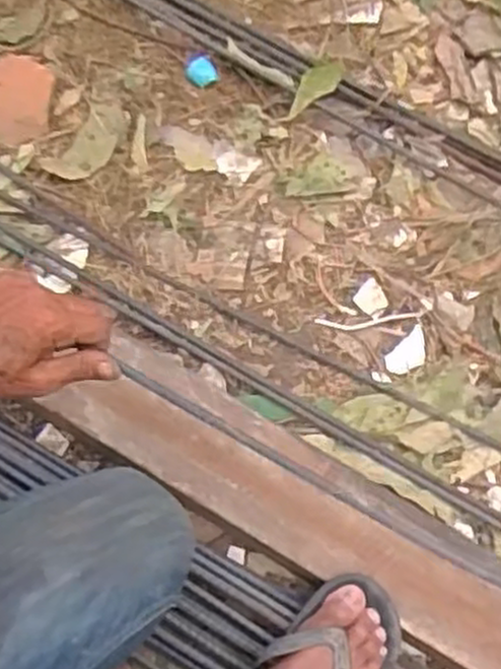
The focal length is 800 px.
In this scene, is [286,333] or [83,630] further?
[286,333]

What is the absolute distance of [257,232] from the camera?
94.4 cm

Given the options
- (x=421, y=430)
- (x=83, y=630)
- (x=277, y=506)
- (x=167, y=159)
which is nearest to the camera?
(x=83, y=630)

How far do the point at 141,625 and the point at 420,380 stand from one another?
0.44 meters

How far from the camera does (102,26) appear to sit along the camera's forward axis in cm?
99.5

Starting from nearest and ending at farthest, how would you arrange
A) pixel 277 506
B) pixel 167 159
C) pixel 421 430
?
1. pixel 277 506
2. pixel 421 430
3. pixel 167 159

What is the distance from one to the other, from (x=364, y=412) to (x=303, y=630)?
0.850ft

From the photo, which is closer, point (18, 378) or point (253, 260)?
point (18, 378)

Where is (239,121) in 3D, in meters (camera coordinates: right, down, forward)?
(-0.013, -0.248, 0.983)

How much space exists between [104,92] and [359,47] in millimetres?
316

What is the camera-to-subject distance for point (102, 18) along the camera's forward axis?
1.00m

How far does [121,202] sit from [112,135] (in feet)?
0.28

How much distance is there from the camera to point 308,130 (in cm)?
98.5

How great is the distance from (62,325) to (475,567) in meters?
0.46

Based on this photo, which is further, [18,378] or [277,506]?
[277,506]

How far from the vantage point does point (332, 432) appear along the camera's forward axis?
0.87m

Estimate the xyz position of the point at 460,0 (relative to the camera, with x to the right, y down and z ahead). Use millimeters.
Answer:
(263, -412, 1059)

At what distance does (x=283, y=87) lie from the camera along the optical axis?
3.248 feet

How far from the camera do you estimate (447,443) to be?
34.52 inches

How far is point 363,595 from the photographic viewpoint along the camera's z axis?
735 millimetres

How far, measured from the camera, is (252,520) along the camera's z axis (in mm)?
761

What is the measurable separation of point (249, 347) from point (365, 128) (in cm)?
30.6

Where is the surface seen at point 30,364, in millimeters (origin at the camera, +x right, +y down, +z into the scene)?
(-160, 23, 583)
